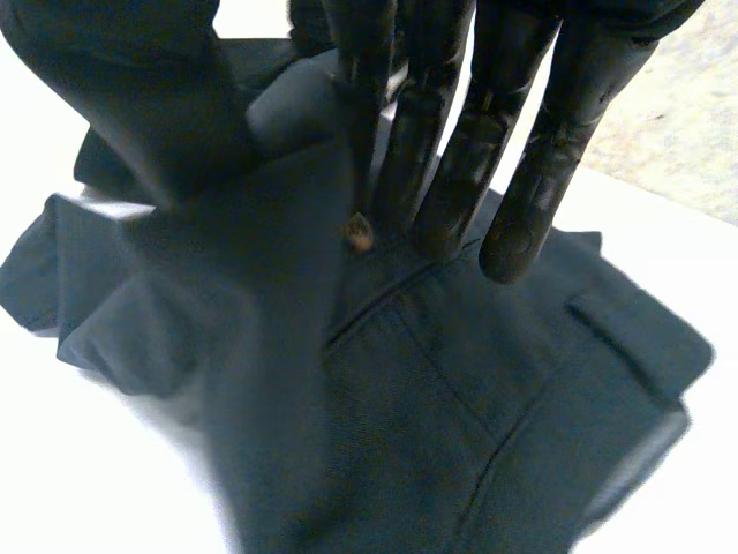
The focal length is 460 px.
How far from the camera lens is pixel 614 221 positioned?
0.531 meters

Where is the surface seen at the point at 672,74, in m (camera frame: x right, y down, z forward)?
(0.412, -0.266, 0.602)

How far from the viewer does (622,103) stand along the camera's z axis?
0.659 metres

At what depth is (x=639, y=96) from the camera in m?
0.640

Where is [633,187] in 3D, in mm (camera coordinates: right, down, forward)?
(385, -123, 646)

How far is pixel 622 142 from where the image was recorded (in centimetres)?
67.0

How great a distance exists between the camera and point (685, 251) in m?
0.484

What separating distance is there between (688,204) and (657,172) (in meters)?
0.061

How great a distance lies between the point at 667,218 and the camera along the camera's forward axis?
1.832ft

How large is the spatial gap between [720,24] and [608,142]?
0.182m

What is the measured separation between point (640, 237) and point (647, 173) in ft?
0.675

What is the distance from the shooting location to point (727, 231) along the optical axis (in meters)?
0.545

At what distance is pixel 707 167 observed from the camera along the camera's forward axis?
1.932 feet
